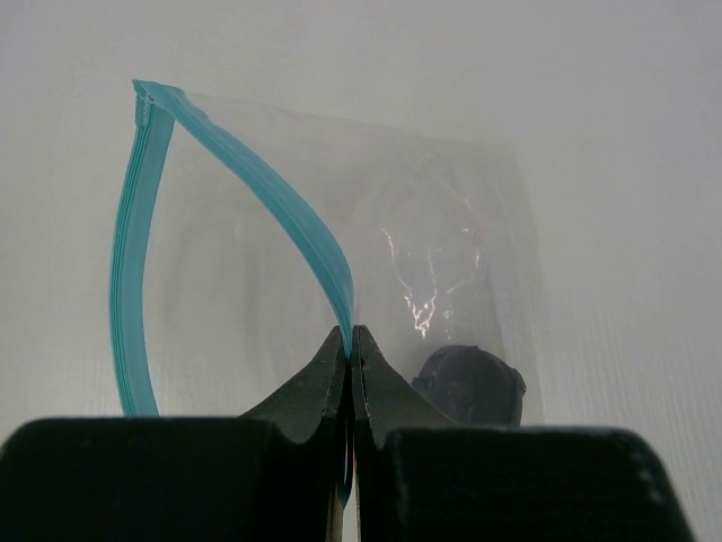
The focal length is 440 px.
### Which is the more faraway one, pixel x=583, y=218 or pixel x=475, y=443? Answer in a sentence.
Looking at pixel x=583, y=218 and pixel x=475, y=443, the one further back is pixel x=583, y=218.

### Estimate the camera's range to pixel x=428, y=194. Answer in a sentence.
From where the picture was taken, pixel x=428, y=194 is about 28.7 cm away.

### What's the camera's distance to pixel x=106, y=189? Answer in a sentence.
Pixel x=106, y=189 lies at roughly 29.7 cm from the camera.

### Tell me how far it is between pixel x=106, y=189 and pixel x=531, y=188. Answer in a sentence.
Measured in 3D, the distance from pixel x=106, y=189 to pixel x=531, y=188 is 28.3 cm.

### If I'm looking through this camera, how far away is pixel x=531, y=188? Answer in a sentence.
Pixel x=531, y=188 appears at a camera distance of 28.5 cm.

